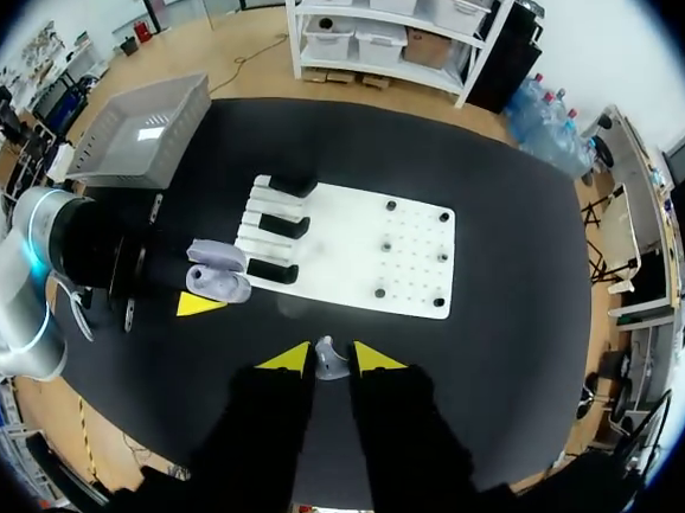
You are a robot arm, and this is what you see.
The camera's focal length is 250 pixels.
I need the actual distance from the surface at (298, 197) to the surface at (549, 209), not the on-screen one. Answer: 18.3 in
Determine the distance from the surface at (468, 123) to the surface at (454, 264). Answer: 60.0 in
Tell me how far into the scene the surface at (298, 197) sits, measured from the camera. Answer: 12.9 in
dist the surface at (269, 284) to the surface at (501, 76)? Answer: 71.3 in
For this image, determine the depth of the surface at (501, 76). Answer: 41.5 in
